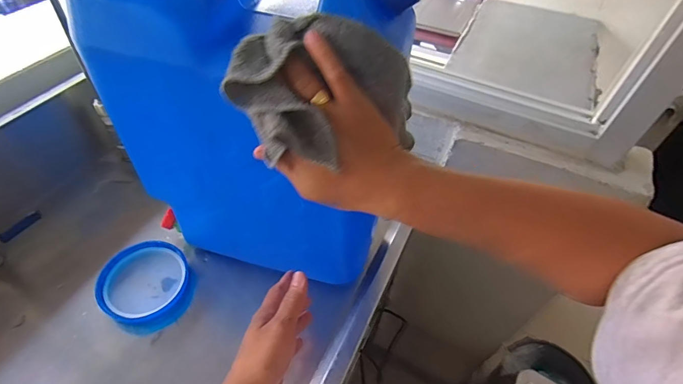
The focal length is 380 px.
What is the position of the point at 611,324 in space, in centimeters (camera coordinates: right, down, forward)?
(18.6, 9.2, 27.3)

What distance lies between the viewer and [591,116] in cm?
59.2

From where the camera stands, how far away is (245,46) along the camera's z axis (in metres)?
0.297

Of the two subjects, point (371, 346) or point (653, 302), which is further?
point (371, 346)

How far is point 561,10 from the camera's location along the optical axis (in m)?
1.213

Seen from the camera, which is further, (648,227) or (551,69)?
(551,69)

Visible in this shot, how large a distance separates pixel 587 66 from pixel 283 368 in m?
1.042

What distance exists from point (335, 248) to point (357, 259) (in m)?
0.043

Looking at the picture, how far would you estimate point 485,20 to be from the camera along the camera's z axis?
111.8 cm

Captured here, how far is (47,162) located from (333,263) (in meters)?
0.505

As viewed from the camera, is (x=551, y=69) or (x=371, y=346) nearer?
(x=551, y=69)

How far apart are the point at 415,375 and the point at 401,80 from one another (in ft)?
4.008

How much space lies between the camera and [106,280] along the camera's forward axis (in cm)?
52.9

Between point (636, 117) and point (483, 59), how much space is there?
1.601ft

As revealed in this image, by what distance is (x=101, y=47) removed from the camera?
33.0 centimetres

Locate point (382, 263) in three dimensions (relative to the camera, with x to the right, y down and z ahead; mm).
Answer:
(61, 108, 578)

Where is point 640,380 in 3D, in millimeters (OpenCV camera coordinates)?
(187, 118, 249)

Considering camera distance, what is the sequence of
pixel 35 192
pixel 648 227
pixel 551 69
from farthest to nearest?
pixel 551 69 → pixel 35 192 → pixel 648 227

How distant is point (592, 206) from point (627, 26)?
47.63 inches

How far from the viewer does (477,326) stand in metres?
0.997

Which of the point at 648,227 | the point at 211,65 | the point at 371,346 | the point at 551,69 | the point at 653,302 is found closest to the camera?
the point at 653,302

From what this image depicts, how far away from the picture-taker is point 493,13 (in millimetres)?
1152

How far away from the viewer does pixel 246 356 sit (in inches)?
13.58
